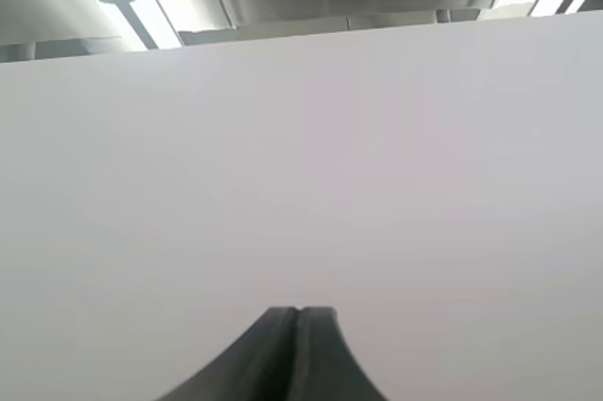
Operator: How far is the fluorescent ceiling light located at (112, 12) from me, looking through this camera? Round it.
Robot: 2.33 m from the camera.
